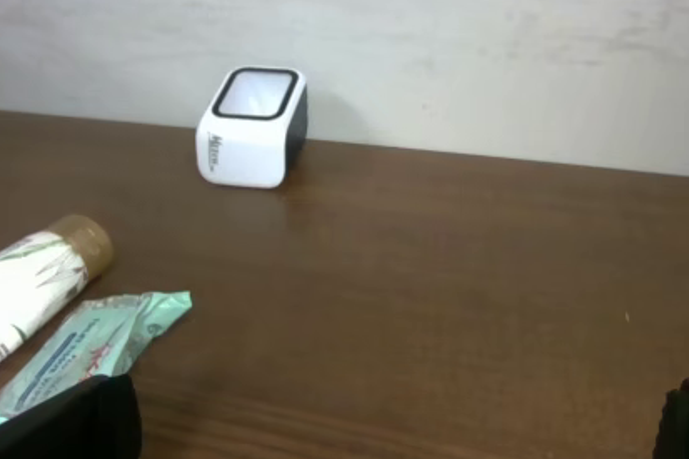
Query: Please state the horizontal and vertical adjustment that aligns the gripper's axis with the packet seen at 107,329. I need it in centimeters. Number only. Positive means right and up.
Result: (-16, -12)
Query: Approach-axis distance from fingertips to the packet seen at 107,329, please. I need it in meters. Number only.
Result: 0.17
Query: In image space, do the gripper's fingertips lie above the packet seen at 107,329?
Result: no
